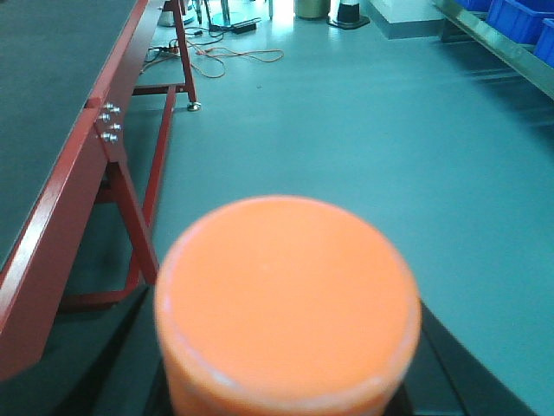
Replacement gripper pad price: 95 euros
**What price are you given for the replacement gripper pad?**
The replacement gripper pad is priced at 95 euros.

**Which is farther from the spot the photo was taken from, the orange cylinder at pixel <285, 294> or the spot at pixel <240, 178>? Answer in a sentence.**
In terms of distance to the camera, between the orange cylinder at pixel <285, 294> and the spot at pixel <240, 178> the larger belongs to the spot at pixel <240, 178>.

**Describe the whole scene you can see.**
An orange, round-topped object is close to the camera at the bottom, above a smooth green floor. A dark red metal frame with a dark flat surface runs along the left, and a metal shelf with blue bins is at the upper right. Further back, some cables lie on the floor, with a dark cone with a light band nearby.

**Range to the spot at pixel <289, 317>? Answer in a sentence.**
The spot at pixel <289, 317> lies at roughly 7.3 cm from the camera.

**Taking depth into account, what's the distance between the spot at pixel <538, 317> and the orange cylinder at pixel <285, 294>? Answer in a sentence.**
The distance of the spot at pixel <538, 317> from the orange cylinder at pixel <285, 294> is about 149.2 cm.

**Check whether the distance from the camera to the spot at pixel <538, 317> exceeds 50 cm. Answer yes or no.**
yes

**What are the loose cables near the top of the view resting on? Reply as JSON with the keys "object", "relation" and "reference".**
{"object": "cables", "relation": "on", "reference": "green floor"}

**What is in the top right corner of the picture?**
There are blue plastic bins on a metal shelf.

